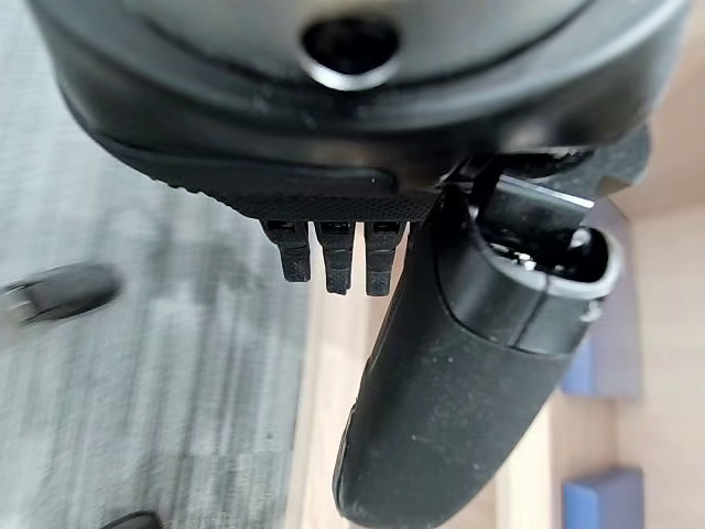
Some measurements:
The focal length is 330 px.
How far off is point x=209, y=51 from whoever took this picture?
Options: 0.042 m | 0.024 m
0.042 m
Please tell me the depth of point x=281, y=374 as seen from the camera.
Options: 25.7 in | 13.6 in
25.7 in
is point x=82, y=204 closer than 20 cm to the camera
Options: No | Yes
No
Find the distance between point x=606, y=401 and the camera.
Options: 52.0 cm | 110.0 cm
52.0 cm
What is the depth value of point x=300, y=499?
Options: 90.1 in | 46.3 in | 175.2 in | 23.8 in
23.8 in
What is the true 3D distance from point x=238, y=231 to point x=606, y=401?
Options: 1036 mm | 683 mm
683 mm
